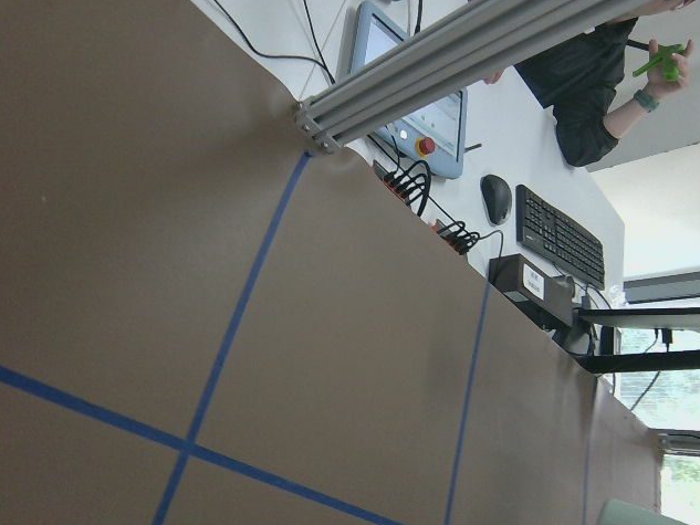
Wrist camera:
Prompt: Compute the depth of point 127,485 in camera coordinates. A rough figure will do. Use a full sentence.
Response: The camera sees point 127,485 at a depth of 426 millimeters.

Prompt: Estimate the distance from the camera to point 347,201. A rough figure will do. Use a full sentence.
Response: From the lens, point 347,201 is about 658 millimeters away.

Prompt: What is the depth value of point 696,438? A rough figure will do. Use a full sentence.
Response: The distance from the camera to point 696,438 is 1231 millimeters.

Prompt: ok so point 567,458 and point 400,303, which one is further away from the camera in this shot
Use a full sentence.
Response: Between point 567,458 and point 400,303, the greater distance from the camera belongs to point 567,458.

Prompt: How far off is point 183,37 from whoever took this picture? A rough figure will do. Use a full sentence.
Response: Measured from the camera, point 183,37 is 530 millimeters away.

